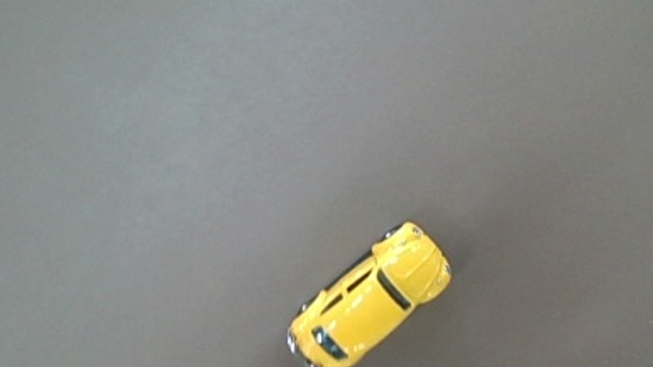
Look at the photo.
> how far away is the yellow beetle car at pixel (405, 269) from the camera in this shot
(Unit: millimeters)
394
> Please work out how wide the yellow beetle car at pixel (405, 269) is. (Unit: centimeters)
4.8
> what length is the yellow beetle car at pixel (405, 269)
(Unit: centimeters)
10.8
